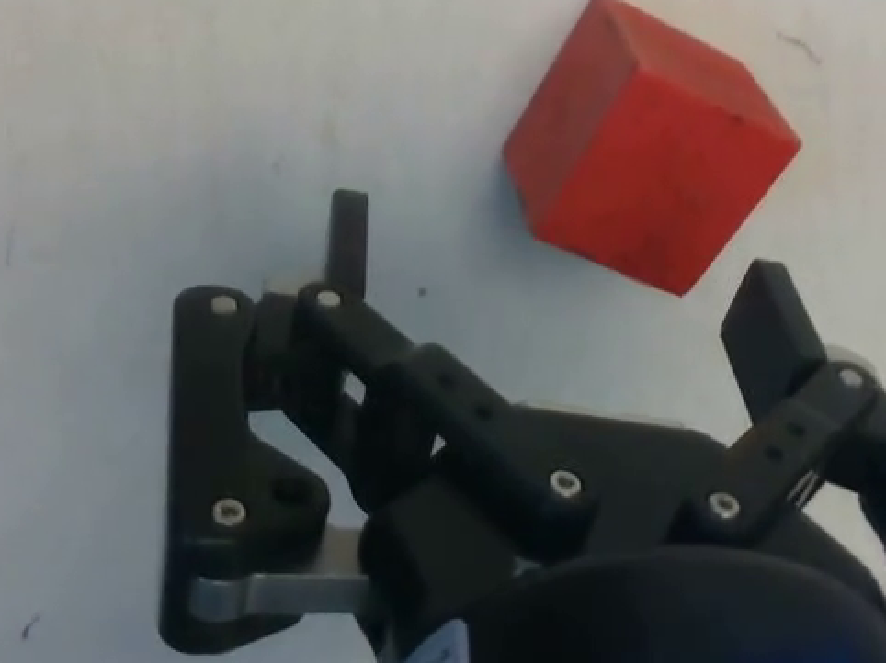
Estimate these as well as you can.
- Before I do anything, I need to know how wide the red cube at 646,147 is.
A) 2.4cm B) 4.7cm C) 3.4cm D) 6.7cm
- D
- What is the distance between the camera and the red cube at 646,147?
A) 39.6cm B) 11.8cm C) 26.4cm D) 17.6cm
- C
